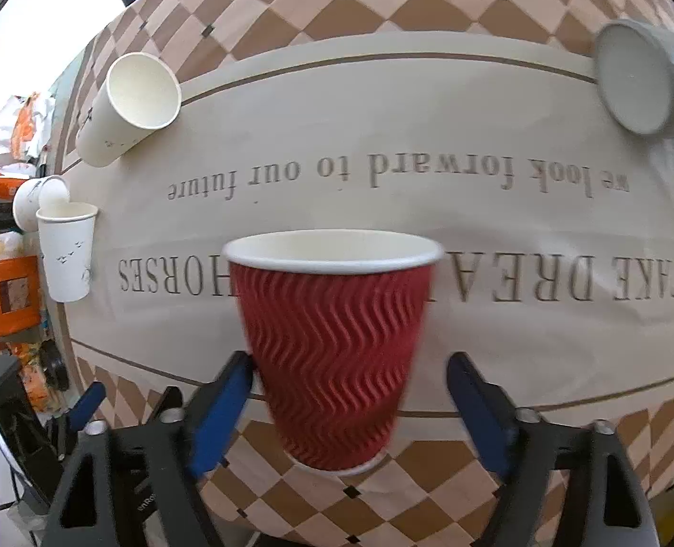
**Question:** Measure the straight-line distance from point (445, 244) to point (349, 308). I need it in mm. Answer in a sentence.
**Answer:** The real-world distance between point (445, 244) and point (349, 308) is approximately 87 millimetres.

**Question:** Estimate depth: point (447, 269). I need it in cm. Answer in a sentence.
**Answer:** Point (447, 269) sits 15.2 centimetres from the camera.

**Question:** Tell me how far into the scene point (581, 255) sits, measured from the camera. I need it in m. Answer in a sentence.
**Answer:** Looking through the camera, point (581, 255) is about 0.129 metres away.

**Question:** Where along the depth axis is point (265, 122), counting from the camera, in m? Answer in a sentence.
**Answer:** Point (265, 122) appears at a camera distance of 0.168 metres.

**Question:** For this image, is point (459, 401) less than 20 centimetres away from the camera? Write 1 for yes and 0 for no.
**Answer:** 1

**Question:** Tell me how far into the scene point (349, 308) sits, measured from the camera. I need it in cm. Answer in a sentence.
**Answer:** The z-distance from the camera to point (349, 308) is 8.8 centimetres.

